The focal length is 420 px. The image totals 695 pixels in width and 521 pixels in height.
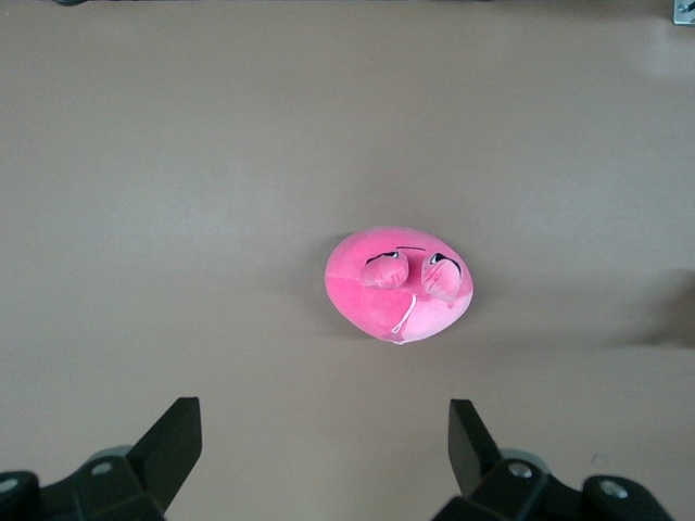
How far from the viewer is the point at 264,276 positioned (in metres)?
0.632

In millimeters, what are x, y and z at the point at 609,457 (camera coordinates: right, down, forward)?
(395, 294, 637)

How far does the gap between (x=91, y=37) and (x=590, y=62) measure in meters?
0.737

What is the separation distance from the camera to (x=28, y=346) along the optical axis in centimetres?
64.3

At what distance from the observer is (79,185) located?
63.0 centimetres

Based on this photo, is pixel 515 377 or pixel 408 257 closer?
pixel 408 257

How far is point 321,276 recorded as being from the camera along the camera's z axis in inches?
24.86

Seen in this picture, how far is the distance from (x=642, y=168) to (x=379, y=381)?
50.3 centimetres

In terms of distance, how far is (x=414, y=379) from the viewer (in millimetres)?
637

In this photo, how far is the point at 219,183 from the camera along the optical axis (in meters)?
0.627

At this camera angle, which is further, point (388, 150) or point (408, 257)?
point (388, 150)

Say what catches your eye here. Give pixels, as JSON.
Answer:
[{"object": "pink toy", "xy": [399, 286]}]

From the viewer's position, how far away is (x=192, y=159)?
625mm

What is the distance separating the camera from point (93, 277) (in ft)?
2.088

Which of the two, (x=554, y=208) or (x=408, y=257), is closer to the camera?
(x=408, y=257)

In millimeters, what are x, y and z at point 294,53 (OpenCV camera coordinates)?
(-83, -312, 617)

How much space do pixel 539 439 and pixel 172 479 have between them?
0.644 metres

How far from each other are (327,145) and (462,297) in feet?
0.973
